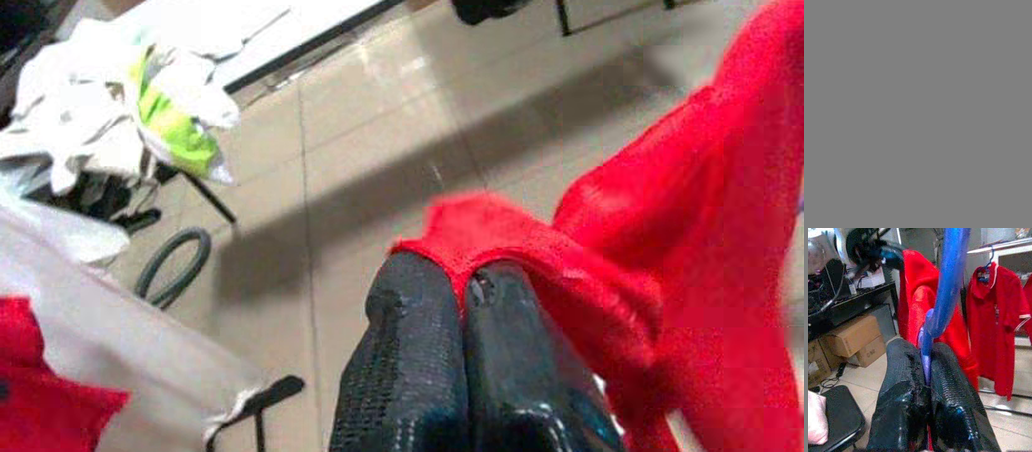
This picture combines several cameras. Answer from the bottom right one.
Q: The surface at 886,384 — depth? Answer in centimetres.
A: 6.4 centimetres
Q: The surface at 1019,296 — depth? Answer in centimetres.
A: 76.6 centimetres
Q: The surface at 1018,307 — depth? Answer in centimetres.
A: 78.3 centimetres
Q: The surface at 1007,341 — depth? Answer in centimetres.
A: 86.7 centimetres
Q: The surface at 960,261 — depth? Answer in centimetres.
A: 5.4 centimetres
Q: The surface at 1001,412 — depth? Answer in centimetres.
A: 107.2 centimetres
